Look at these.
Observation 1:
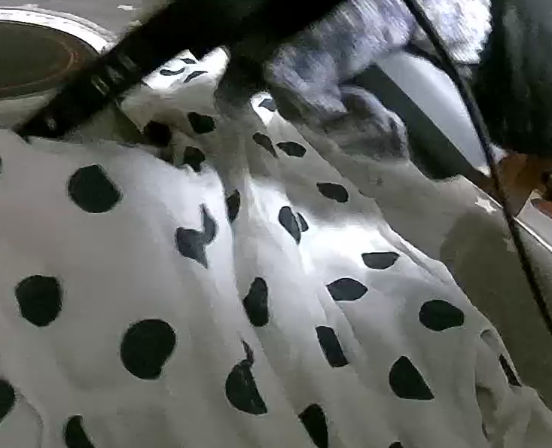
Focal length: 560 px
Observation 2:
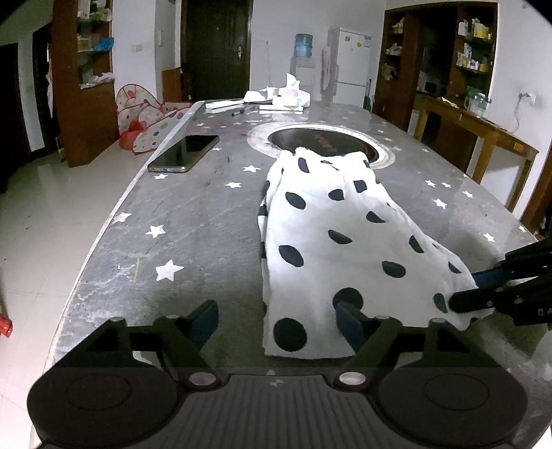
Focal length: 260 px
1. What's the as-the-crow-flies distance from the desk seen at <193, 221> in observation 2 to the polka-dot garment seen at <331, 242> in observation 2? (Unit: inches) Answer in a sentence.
That's roughly 6.0 inches.
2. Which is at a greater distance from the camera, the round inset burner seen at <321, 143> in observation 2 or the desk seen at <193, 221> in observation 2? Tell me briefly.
The round inset burner, by depth.
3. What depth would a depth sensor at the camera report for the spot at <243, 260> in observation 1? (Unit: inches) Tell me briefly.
Depth: 8.7 inches.
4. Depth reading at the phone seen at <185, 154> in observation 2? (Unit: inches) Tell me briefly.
Maybe 16.1 inches.
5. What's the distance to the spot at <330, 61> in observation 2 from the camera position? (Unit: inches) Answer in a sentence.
It's roughly 115.6 inches from the lens.
